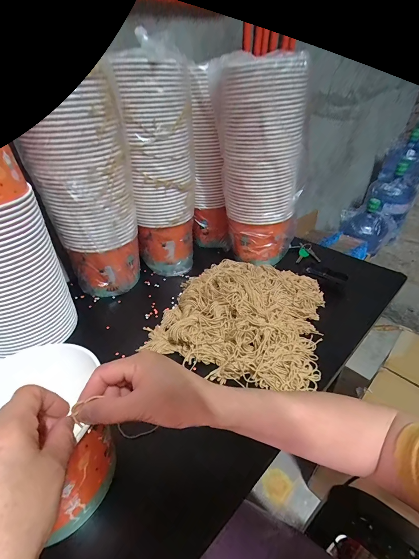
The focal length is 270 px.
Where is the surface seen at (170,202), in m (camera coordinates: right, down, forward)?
(-0.092, -0.179, 0.622)

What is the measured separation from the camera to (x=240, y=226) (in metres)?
0.654

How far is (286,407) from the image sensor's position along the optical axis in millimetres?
264

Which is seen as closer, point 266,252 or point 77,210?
point 77,210

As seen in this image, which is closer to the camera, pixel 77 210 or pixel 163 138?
pixel 77 210

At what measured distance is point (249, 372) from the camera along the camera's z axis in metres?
0.425

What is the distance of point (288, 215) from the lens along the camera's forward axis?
635mm

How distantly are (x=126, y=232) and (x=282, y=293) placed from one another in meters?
0.346

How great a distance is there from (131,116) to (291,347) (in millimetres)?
513

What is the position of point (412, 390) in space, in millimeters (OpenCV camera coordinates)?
(580, 317, 766)

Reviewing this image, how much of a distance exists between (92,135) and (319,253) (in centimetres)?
61.7

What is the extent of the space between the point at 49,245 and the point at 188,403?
416mm

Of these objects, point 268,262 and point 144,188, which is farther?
point 268,262

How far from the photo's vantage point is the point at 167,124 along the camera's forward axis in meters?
0.539

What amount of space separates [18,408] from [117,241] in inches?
15.19

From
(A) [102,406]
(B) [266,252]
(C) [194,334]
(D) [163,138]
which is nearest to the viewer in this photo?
(A) [102,406]

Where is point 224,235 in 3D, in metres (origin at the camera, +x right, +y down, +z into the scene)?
(0.044, -0.128, 0.786)

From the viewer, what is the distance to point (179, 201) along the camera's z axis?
631mm

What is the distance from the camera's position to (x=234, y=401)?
24.8 centimetres

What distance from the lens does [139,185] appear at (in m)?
0.588

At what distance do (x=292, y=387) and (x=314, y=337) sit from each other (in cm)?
13.7

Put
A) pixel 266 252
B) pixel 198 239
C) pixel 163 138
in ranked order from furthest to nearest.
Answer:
pixel 198 239 > pixel 266 252 > pixel 163 138

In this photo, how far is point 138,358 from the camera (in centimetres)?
25.0
